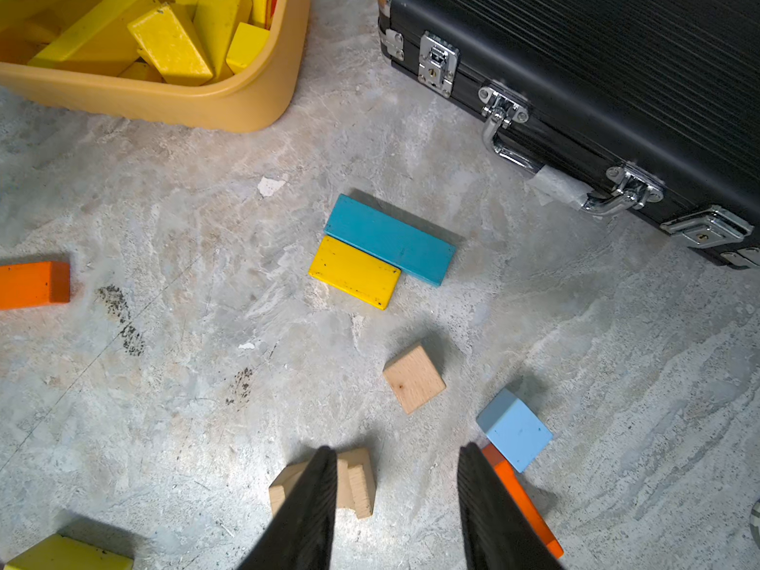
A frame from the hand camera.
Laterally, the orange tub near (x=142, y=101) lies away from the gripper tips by 16 cm to the left.
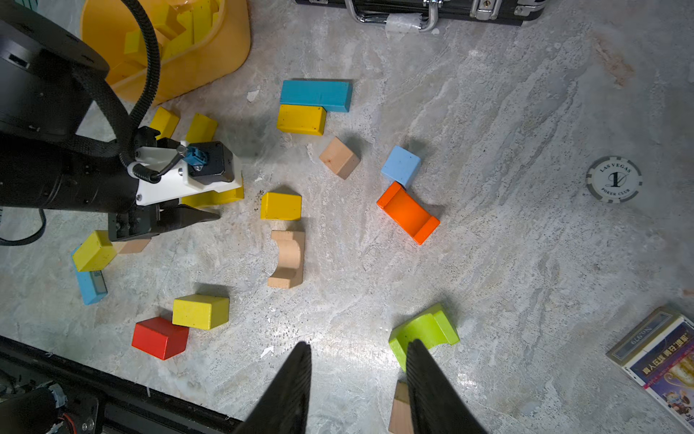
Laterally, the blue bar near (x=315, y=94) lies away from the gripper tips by 5 cm to the left.
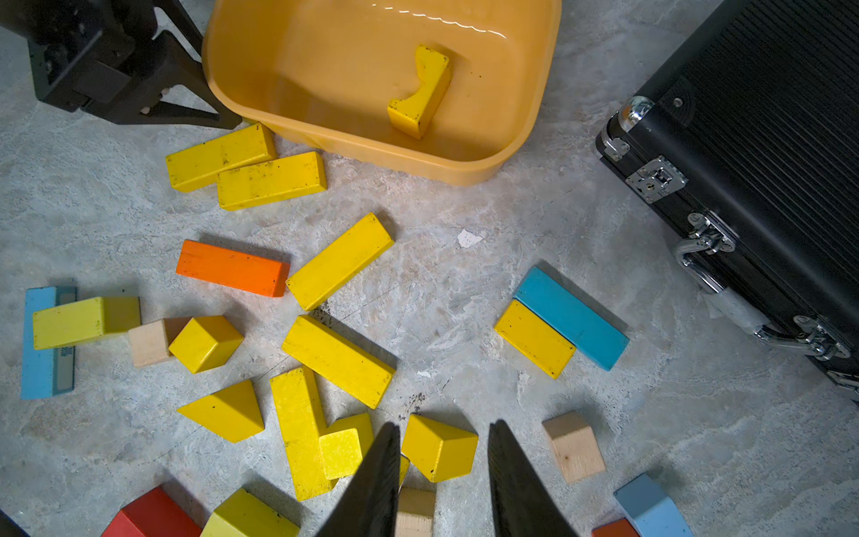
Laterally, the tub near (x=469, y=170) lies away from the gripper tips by 2 cm to the right.
